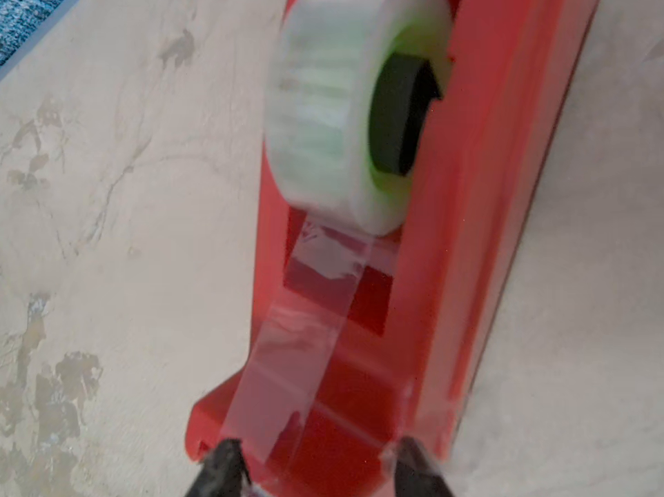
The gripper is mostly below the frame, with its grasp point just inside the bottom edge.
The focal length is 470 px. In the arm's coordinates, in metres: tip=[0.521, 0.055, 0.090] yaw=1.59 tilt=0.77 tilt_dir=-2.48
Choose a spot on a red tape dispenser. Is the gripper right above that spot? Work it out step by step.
Red tape dispenser: pixel (397, 137)
Spot straight below the gripper: (333, 463)
Offset right in the image ≈ 0.019 m
Offset up in the image ≈ 0.062 m
Image right, in the arm's axes = (cos(yaw), sin(yaw)) = (cos(1.59), sin(1.59)) = (-0.019, 1.000)
Image up, in the arm's axes = (-sin(yaw), cos(yaw)) = (-1.000, -0.019)
Move = offset right × image right + offset up × image up = 0.019 × (-0.019, 1.000) + 0.062 × (-1.000, -0.019) = (-0.062, 0.018) m
New position = tip + move = (0.521, 0.055) + (-0.062, 0.018) = (0.459, 0.073) m
Distance to move = √((-0.062)² + 0.018²) = 0.065 m
Lined up (within 0.02 m)? 0.065 ≥ 0.02, so no
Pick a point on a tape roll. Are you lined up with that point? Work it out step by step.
Tape roll: pixel (355, 19)
Spot straight below the gripper: (333, 463)
Offset right in the image ≈ 0.016 m
Offset up in the image ≈ 0.081 m
Image right, in the arm's axes = (cos(yaw), sin(yaw)) = (cos(1.59), sin(1.59)) = (-0.019, 1.000)
Image up, in the arm's axes = (-sin(yaw), cos(yaw)) = (-1.000, -0.019)
Move = offset right × image right + offset up × image up = 0.016 × (-0.019, 1.000) + 0.081 × (-1.000, -0.019) = (-0.081, 0.014) m
New position = tip + move = (0.521, 0.055) + (-0.081, 0.014) = (0.440, 0.069) m
Distance to move = √((-0.081)² + 0.014²) = 0.082 m
Lined up (within 0.02 m)? 0.082 ≥ 0.02, so no
